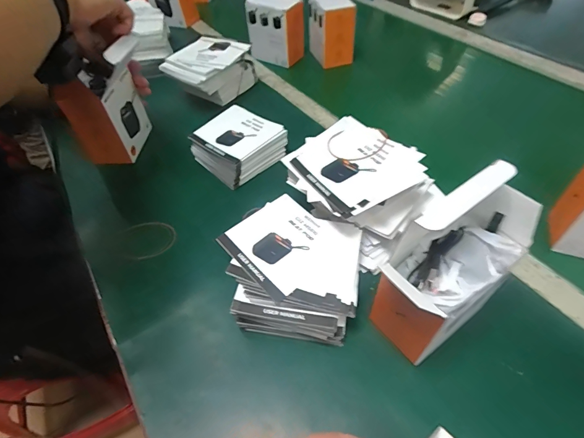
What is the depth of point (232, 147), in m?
0.510
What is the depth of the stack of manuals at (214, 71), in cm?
63.5
